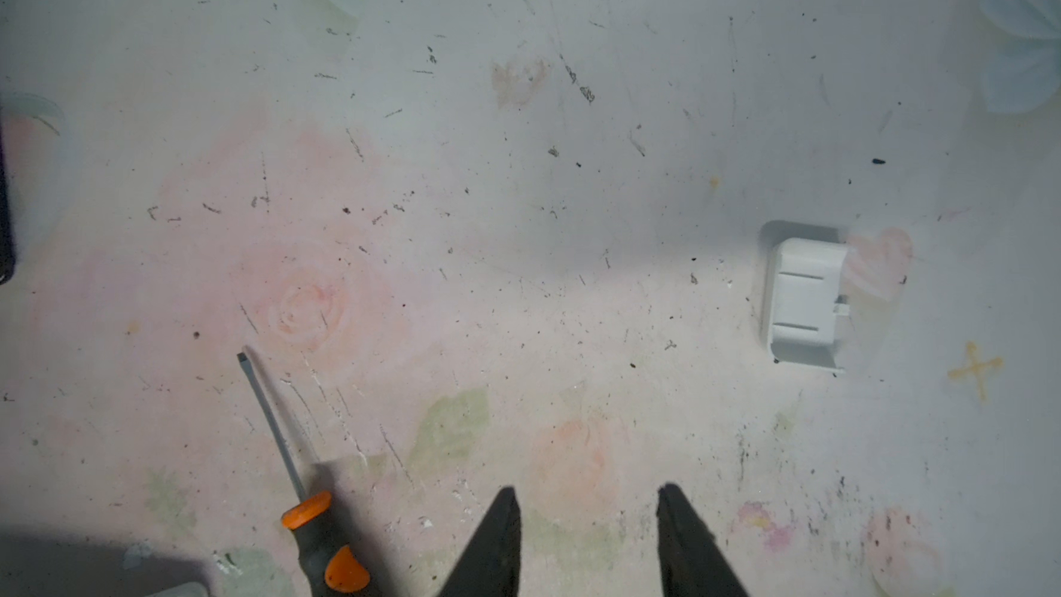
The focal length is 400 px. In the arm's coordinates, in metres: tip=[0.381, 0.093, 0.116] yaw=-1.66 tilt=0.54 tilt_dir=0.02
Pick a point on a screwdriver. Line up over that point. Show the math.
Screwdriver: pixel (344, 592)
Spot straight below the gripper: (592, 403)
Error right in the picture: about -0.110 m
Error up in the picture: about -0.073 m
Picture right, in the arm's axes = (cos(yaw), sin(yaw)) = (cos(-1.66), sin(-1.66)) = (-0.089, -0.996)
Picture up, in the arm's axes = (-sin(yaw), cos(yaw)) = (0.996, -0.089)
Move = error right * picture right + error up * picture up = -0.110 * (-0.089, -0.996) + (-0.073) * (0.996, -0.089) = (-0.063, 0.116) m
Goal = tip + move = (0.381, 0.093) + (-0.063, 0.116) = (0.318, 0.209) m
Length of the move = sqrt((-0.063)^2 + 0.116^2) = 0.132 m
Lined up before the move (within 0.02 m)? 0.132 >= 0.02, so no
